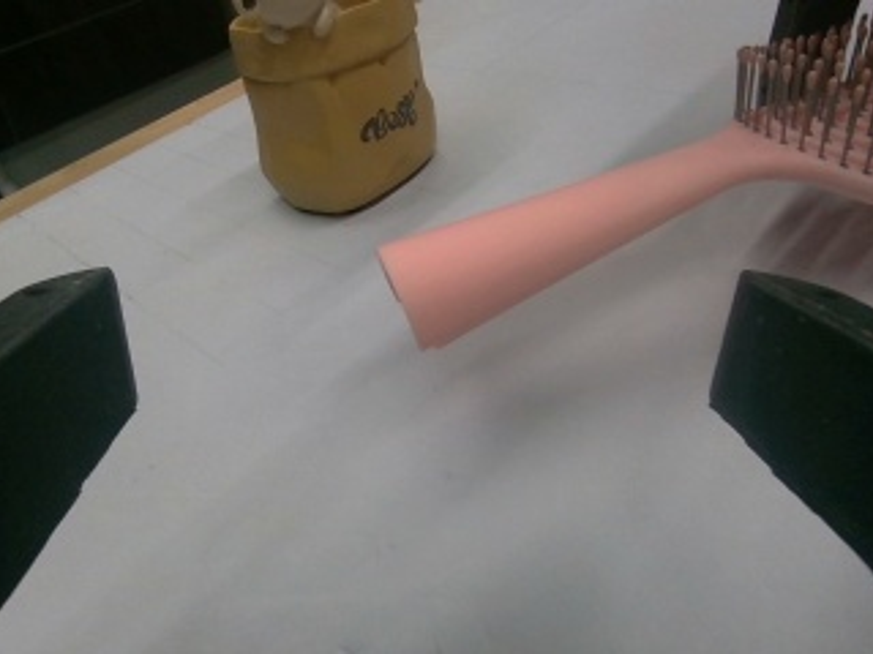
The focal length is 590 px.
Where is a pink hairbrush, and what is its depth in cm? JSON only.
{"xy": [852, 102], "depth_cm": 15.3}
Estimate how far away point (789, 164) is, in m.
0.153
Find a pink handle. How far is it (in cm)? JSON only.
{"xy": [470, 265], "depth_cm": 13.7}
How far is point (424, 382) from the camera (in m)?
0.180
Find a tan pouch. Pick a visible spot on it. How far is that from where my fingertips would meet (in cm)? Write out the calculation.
Where the fingertips would meet: at (420, 302), depth ≈ 10.8 cm
Tan pouch: at (334, 85), depth ≈ 22.7 cm
Ahead = object depth - fingertip depth = 22.7 - 10.8 = 11.9 cm
Right of the fingertips ≈ -2.8 cm
Down from the fingertips ≈ -8.9 cm
Straight-line distance = √(ahead² + right² + down²) = √(11.9² + (-2.8)² + (-8.9)²) = 15.1 cm
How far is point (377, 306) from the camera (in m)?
0.211
